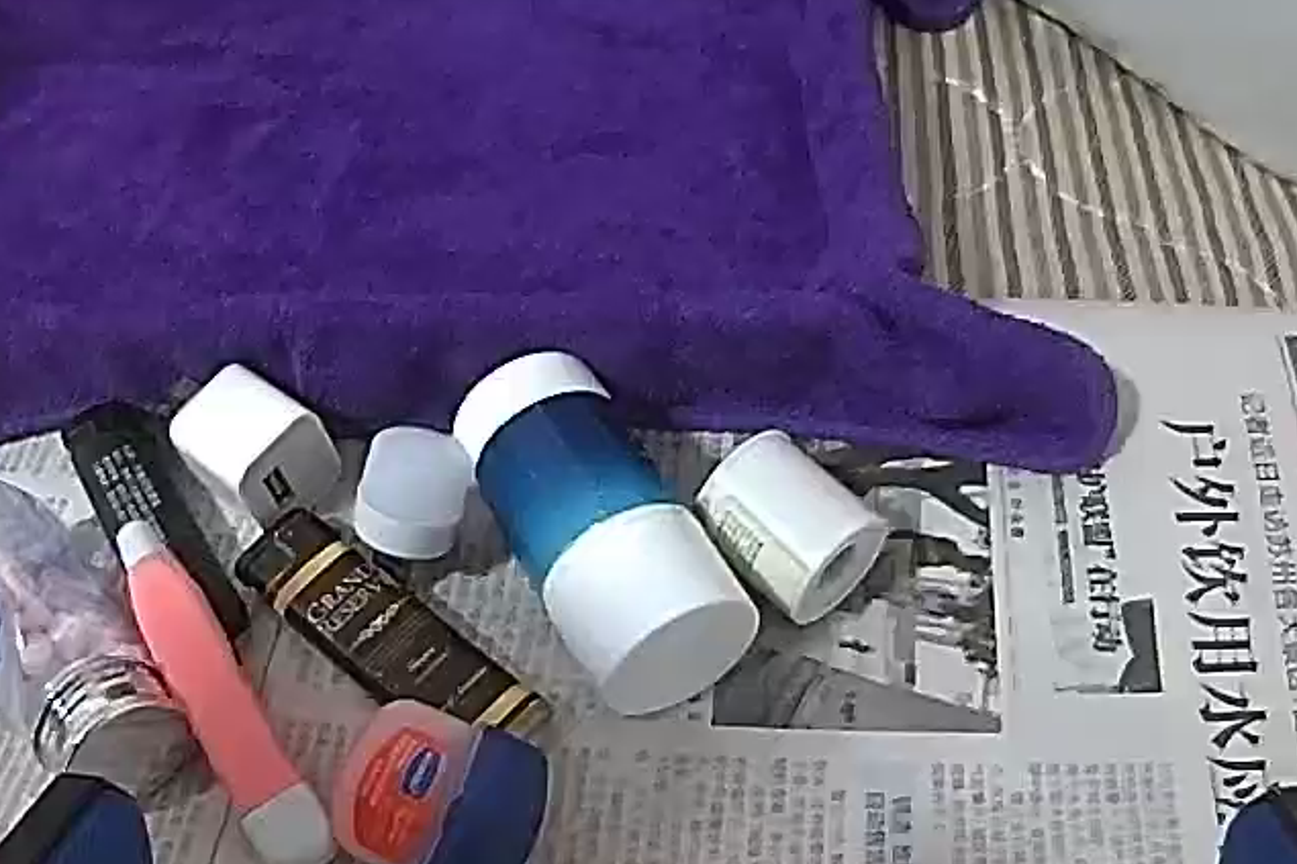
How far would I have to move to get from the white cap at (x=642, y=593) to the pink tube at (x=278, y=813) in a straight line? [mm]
About 84 mm apart.

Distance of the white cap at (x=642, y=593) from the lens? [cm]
Close to 23.6 cm.

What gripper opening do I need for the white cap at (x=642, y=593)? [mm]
Best guess: 33 mm.

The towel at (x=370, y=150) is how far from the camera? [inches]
About 14.5 in.

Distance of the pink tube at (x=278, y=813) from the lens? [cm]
22.7 cm, roughly.

